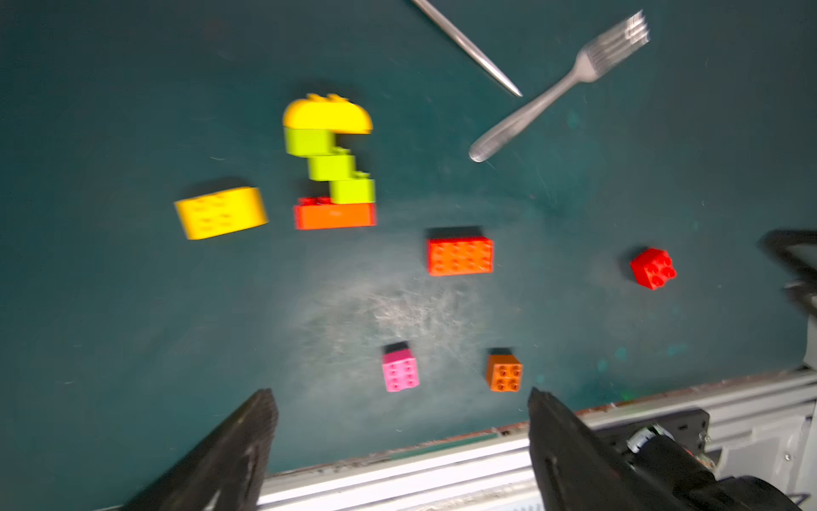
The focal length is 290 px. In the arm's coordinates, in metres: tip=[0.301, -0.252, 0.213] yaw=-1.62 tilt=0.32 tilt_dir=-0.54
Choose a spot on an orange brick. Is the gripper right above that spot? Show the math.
Orange brick: at (504, 372)
Going straight down, the gripper lands at: (373, 259)
Gap right in the image: about 0.142 m
Gap up in the image: about -0.125 m
Image right, in the arm's axes = (cos(yaw), sin(yaw)) = (cos(-1.62), sin(-1.62)) = (-0.049, -0.999)
Image up, in the arm's axes = (-sin(yaw), cos(yaw)) = (0.999, -0.049)
Move = gap right * image right + gap up * image up = 0.142 * (-0.049, -0.999) + (-0.125) * (0.999, -0.049) = (-0.132, -0.136) m
New position = tip + move = (0.301, -0.252) + (-0.132, -0.136) = (0.169, -0.388) m
Length of the move = sqrt((-0.132)^2 + (-0.136)^2) = 0.190 m
Lined up (within 0.02 m)? 0.190 >= 0.02, so no
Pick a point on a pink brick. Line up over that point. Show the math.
Pink brick: at (400, 368)
Going straight down, the gripper lands at: (373, 259)
Gap right in the image: about 0.023 m
Gap up in the image: about -0.108 m
Image right, in the arm's axes = (cos(yaw), sin(yaw)) = (cos(-1.62), sin(-1.62)) = (-0.049, -0.999)
Image up, in the arm's axes = (-sin(yaw), cos(yaw)) = (0.999, -0.049)
Move = gap right * image right + gap up * image up = 0.023 * (-0.049, -0.999) + (-0.108) * (0.999, -0.049) = (-0.109, -0.018) m
New position = tip + move = (0.301, -0.252) + (-0.109, -0.018) = (0.192, -0.270) m
Length of the move = sqrt((-0.109)^2 + (-0.018)^2) = 0.110 m
Lined up to begin with (within 0.02 m)? 0.110 >= 0.02, so no
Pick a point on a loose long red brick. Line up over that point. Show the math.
Loose long red brick: at (459, 256)
Going straight down, the gripper lands at: (373, 259)
Gap right in the image: about 0.086 m
Gap up in the image: about 0.004 m
Image right, in the arm's axes = (cos(yaw), sin(yaw)) = (cos(-1.62), sin(-1.62)) = (-0.049, -0.999)
Image up, in the arm's axes = (-sin(yaw), cos(yaw)) = (0.999, -0.049)
Move = gap right * image right + gap up * image up = 0.086 * (-0.049, -0.999) + 0.004 * (0.999, -0.049) = (0.000, -0.086) m
New position = tip + move = (0.301, -0.252) + (0.000, -0.086) = (0.301, -0.338) m
Length of the move = sqrt(0.000^2 + (-0.086)^2) = 0.086 m
Lined up to begin with (within 0.02 m)? 0.086 >= 0.02, so no
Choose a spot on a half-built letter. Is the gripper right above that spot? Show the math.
Half-built letter: at (329, 163)
Going straight down, the gripper lands at: (373, 259)
Gap right in the image: about -0.037 m
Gap up in the image: about 0.087 m
Image right, in the arm's axes = (cos(yaw), sin(yaw)) = (cos(-1.62), sin(-1.62)) = (-0.049, -0.999)
Image up, in the arm's axes = (-sin(yaw), cos(yaw)) = (0.999, -0.049)
Move = gap right * image right + gap up * image up = -0.037 * (-0.049, -0.999) + 0.087 * (0.999, -0.049) = (0.089, 0.033) m
New position = tip + move = (0.301, -0.252) + (0.089, 0.033) = (0.390, -0.219) m
Length of the move = sqrt(0.089^2 + 0.033^2) = 0.095 m
Lined up (within 0.02 m)? 0.095 >= 0.02, so no
